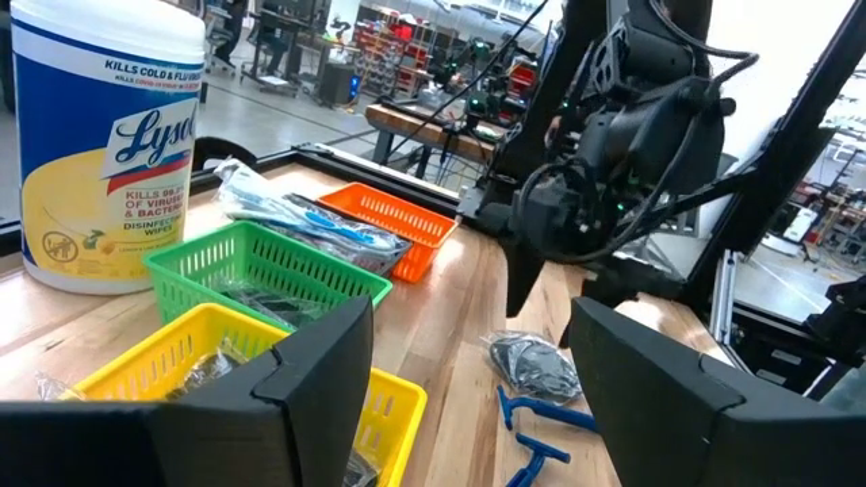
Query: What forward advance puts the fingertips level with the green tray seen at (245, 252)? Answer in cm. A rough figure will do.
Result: about 28 centimeters
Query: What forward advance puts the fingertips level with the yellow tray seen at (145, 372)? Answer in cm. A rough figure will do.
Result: about 10 centimeters
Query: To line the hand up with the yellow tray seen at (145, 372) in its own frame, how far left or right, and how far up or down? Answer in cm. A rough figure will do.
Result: left by 17 centimeters / down by 9 centimeters
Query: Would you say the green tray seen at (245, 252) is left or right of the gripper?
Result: left
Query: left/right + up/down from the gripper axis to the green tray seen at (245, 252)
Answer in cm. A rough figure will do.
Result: left by 19 centimeters / down by 9 centimeters
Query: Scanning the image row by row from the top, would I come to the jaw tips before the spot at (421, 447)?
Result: yes
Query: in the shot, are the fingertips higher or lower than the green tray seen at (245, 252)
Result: lower
